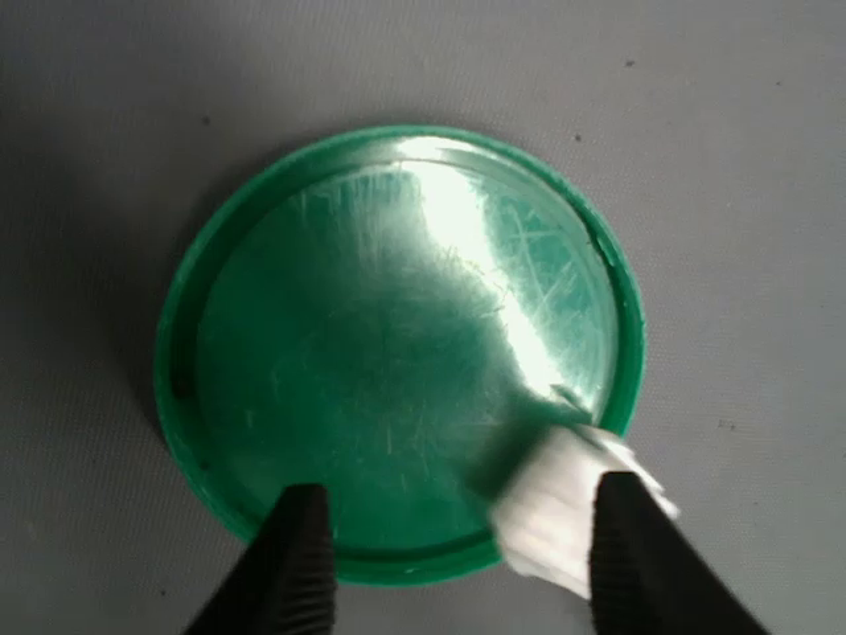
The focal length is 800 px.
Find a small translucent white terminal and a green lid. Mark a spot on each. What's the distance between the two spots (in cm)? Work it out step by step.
Small translucent white terminal: at (542, 516), depth ≈ 15.6 cm
Green lid: at (403, 281), depth ≈ 14.3 cm
Gap across the image ≈ 5.2 cm
Depth gap = 15.6 - 14.3 = 1.3 cm
Straight-line distance = √(gap across the image² + depth gap²) = √(5.2² + 1.3²) = 5.4 cm
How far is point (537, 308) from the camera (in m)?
0.149
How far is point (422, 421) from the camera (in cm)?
15.3
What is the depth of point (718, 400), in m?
0.166
